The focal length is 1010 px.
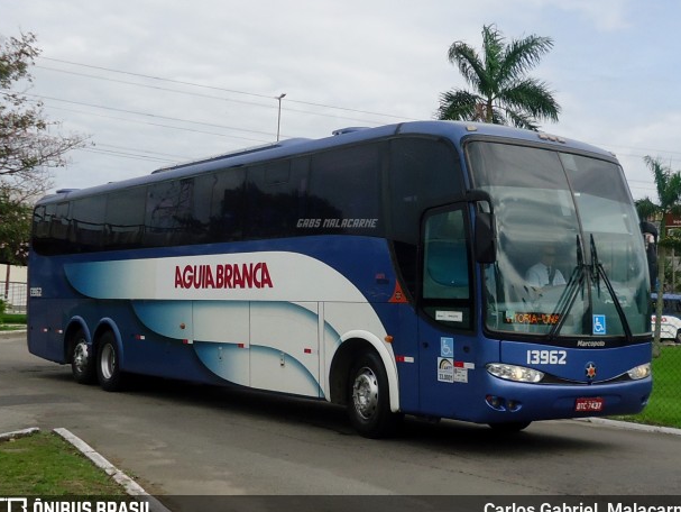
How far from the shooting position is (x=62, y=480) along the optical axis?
8783 mm

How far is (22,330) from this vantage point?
136 ft

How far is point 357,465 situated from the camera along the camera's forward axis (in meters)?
10.4

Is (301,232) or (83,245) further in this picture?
(83,245)

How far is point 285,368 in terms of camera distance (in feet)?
46.1

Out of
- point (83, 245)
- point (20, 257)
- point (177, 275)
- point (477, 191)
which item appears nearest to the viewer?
point (477, 191)

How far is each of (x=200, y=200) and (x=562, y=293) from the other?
716cm

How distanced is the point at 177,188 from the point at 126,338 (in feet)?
10.6

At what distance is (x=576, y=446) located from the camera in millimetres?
12140

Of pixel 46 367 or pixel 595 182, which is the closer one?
pixel 595 182

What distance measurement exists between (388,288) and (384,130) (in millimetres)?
1980

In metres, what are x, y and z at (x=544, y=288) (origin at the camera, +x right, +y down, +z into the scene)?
(2.22, 0.35, 10.92)

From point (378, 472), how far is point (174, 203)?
8325 millimetres

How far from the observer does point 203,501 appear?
8406mm

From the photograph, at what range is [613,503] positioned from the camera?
8392mm

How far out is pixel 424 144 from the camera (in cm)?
1182

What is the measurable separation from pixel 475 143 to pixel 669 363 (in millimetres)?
25575

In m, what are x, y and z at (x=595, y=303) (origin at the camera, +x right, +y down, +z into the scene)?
(2.84, 0.53, 11.21)

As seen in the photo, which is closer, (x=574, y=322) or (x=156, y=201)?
(x=574, y=322)

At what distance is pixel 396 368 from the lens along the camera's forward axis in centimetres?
1190

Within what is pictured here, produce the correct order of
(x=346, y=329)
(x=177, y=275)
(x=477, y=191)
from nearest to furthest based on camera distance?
1. (x=477, y=191)
2. (x=346, y=329)
3. (x=177, y=275)

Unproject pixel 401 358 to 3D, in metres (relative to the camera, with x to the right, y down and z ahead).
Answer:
(0.71, 1.21, 11.84)

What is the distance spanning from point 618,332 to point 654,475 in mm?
1958
